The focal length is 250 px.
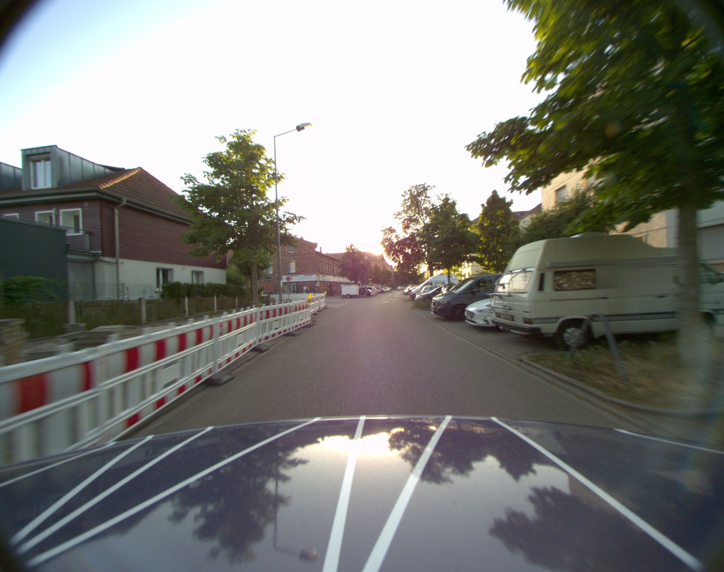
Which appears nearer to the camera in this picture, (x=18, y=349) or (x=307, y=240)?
(x=18, y=349)

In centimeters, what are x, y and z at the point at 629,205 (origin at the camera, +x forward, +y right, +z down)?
(459, 480, -151)

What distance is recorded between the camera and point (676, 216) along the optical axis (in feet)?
12.4

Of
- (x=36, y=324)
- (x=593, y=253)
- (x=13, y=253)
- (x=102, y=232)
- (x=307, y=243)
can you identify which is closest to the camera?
(x=593, y=253)

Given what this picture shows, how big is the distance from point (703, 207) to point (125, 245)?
62.0 feet

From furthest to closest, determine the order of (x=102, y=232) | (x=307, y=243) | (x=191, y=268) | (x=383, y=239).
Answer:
(x=307, y=243) > (x=383, y=239) > (x=191, y=268) > (x=102, y=232)

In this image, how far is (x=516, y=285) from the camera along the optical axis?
236 inches

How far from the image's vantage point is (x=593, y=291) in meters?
5.45

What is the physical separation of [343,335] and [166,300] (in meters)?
9.85

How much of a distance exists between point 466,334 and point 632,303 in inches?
157

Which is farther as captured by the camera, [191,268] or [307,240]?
[307,240]

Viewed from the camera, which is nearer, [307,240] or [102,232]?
[102,232]

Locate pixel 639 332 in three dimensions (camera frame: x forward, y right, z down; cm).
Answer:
(523, 568, 90)

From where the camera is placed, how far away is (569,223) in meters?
14.2

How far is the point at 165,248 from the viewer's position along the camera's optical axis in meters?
14.7

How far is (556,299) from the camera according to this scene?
5312 millimetres

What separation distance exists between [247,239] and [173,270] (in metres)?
9.02

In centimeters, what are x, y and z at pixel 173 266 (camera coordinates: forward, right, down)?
(1532, -1143, -137)

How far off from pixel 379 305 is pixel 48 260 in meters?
18.3

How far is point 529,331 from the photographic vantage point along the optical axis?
18.1ft

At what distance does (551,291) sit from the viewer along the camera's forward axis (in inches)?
210

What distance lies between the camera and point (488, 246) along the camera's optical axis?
2620 cm

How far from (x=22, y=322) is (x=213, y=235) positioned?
221 inches
